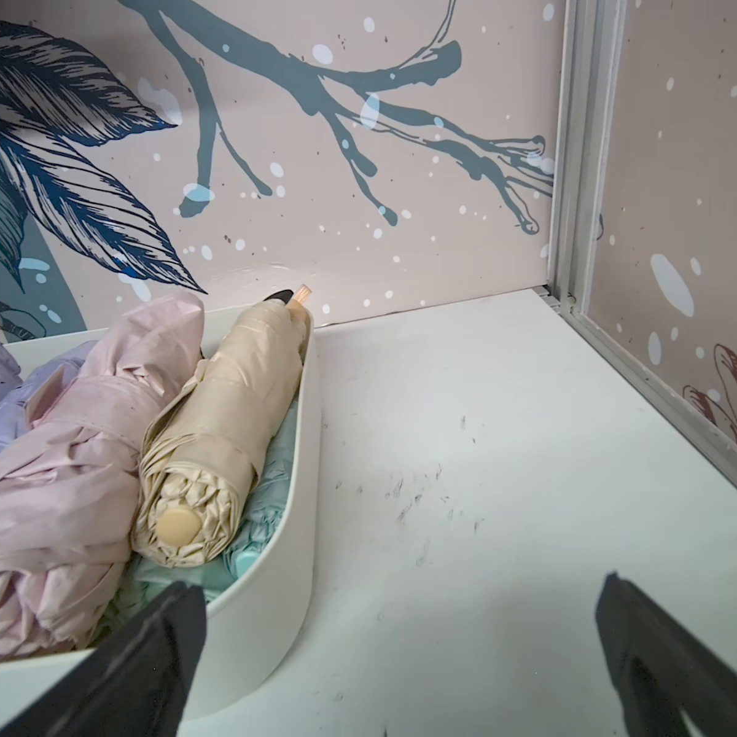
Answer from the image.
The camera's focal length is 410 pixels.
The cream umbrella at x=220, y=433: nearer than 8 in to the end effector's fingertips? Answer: yes
